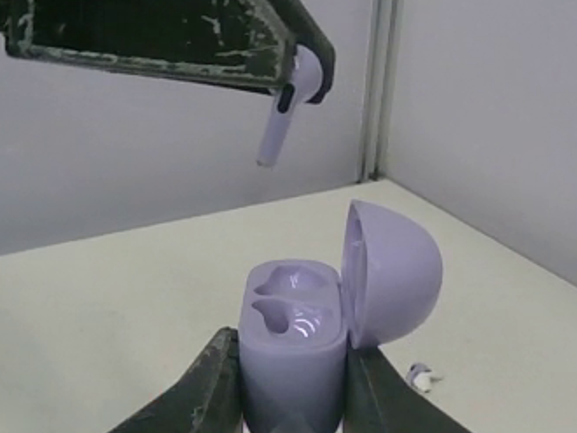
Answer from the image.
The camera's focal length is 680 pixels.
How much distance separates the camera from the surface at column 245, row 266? 72.2 cm
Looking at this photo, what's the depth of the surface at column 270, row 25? 17.6 cm
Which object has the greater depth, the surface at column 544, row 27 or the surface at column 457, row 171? the surface at column 457, row 171
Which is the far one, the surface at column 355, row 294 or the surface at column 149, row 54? the surface at column 149, row 54
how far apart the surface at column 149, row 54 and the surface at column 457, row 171 72.7 cm
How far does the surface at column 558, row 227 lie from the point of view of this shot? 74.9 cm
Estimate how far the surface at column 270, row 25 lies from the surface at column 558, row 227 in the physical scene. 65.1 cm
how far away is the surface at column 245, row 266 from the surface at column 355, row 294 60.1 cm
